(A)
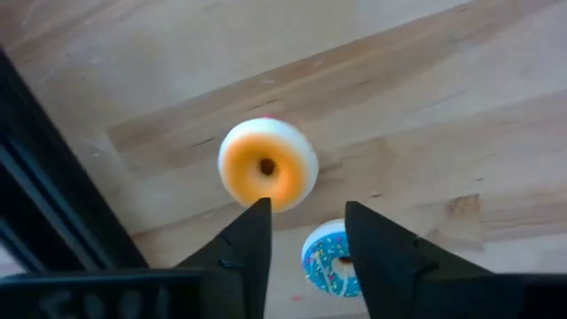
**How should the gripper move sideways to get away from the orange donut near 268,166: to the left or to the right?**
Right

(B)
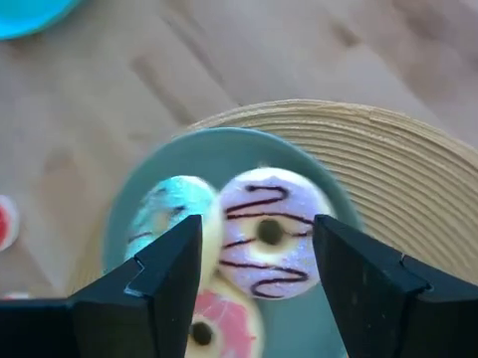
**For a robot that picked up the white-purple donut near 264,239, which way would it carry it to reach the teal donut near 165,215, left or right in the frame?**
Left

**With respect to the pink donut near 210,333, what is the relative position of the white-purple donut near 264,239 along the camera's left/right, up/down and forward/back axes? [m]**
Right: 0.035 meters, up: 0.062 meters, back: 0.003 meters

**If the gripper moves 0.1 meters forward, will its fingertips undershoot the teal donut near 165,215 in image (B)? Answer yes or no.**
No

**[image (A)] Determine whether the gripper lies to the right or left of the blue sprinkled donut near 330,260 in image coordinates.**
Left

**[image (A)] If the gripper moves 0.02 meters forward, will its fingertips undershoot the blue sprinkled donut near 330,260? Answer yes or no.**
Yes

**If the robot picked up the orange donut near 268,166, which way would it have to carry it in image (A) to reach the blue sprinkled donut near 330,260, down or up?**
Down

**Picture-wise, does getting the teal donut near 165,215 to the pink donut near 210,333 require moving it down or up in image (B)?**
Down

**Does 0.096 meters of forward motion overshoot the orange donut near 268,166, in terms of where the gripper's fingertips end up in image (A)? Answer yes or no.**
Yes

